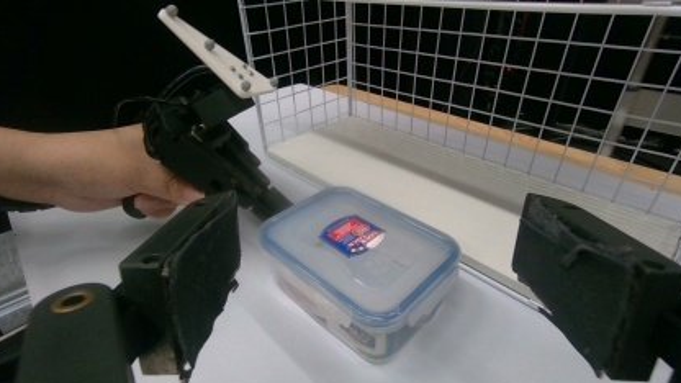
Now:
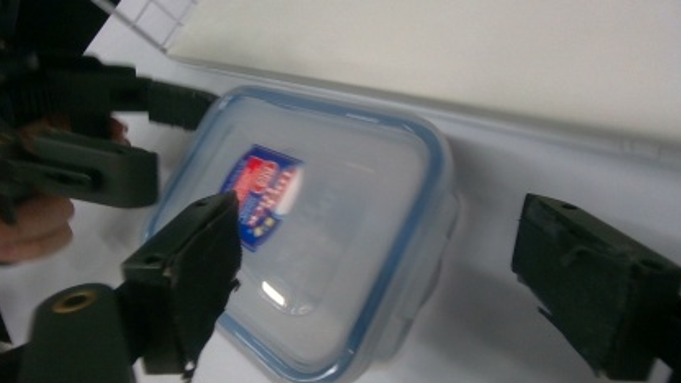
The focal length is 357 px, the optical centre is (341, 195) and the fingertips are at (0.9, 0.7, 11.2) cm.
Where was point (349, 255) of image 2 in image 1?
[404, 274]
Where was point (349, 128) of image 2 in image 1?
[410, 228]
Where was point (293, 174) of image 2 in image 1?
[379, 234]
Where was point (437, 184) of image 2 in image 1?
[453, 262]
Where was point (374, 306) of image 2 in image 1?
[414, 297]
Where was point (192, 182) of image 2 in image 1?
[304, 217]
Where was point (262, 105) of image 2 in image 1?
[362, 200]
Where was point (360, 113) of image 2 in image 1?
[418, 224]
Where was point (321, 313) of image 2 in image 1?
[386, 293]
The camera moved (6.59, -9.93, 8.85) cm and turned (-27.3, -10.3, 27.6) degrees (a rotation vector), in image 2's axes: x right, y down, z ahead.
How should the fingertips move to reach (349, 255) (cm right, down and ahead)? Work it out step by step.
Same point in image 1: (404, 274)
Lens distortion: small
With the camera's turn undone = (404, 274) rotated by (27.3, 10.3, -27.6) degrees = (465, 47)
Shift in y = 47 - 255 = -208 px
Pixels from centre = 47 - 195 = -148 px
Depth = (focal length * move down - pixels from centre * move ahead) / shift = (357 * (-9.93) - (-148) * 8.85) / (-208) = (-3545.01 - (-1309.8)) / (-208) = -2235.21 / (-208) = 10.7 cm
Right of the camera = (x - centre x) * depth / focal length = (349 - 341) * 10.7 / 357 = 0.2 cm
Down from the camera = (y - centre y) * depth / focal length = (255 - 195) * 10.7 / 357 = 1.8 cm
From the fingertips = (right, down, depth) - fingertips = (0.2, 1.8, 10.7) - (0.9, 0.7, 11.2) = (-0.7, 1.1, -0.5) cm
If I closed now, would that point be between the fingertips? yes
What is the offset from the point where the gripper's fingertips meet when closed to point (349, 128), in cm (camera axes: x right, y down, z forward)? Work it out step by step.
Same point in image 1: (410, 228)
Lens distortion: small
With the camera's turn undone = (410, 228) rotated by (27.3, 10.3, -27.6) degrees = (453, -7)
Shift in y = -7 - 128 = -135 px
Pixels from centre = -7 - 195 = -202 px
Depth = (focal length * move down - pixels from centre * move ahead) / shift = (357 * (-9.93) - (-202) * 8.85) / (-135) = (-3545.01 - (-1787.7)) / (-135) = -1757.31 / (-135) = 13.0 cm
Right of the camera = (x - centre x) * depth / focal length = (349 - 341) * 13.0 / 357 = 0.3 cm
Down from the camera = (y - centre y) * depth / focal length = (128 - 195) * 13.0 / 357 = -2.4 cm
From the fingertips = (right, down, depth) - fingertips = (0.3, -2.4, 13.0) - (0.9, 0.7, 11.2) = (-0.6, -3.1, 1.8) cm
If I closed now, would that point be between the fingertips? no
